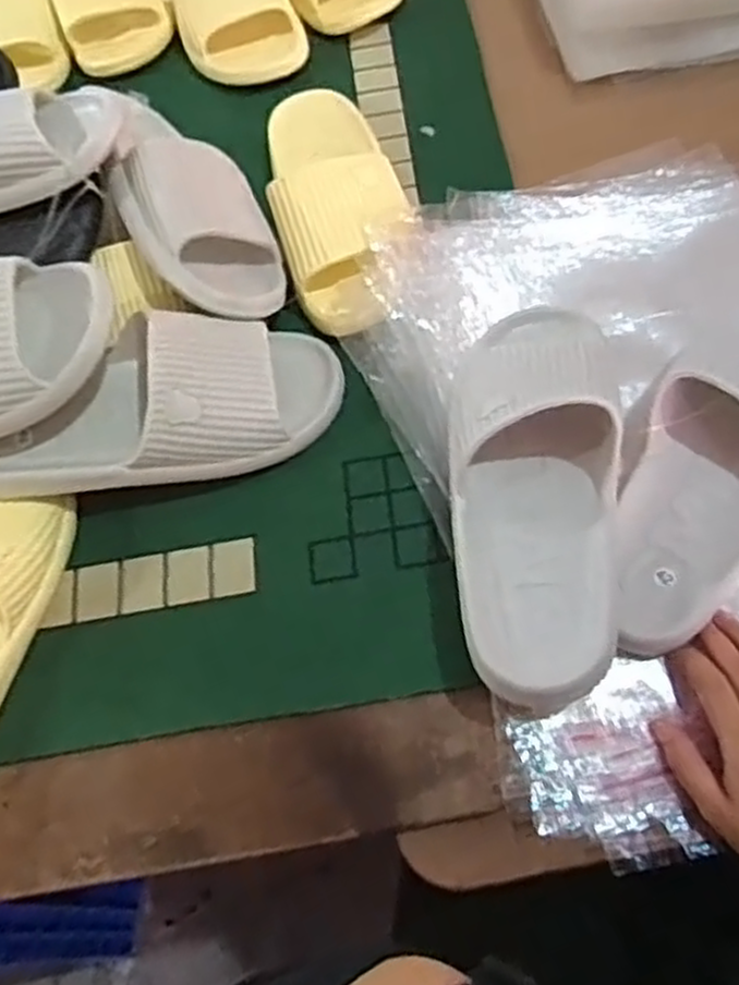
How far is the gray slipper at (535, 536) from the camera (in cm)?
52.2
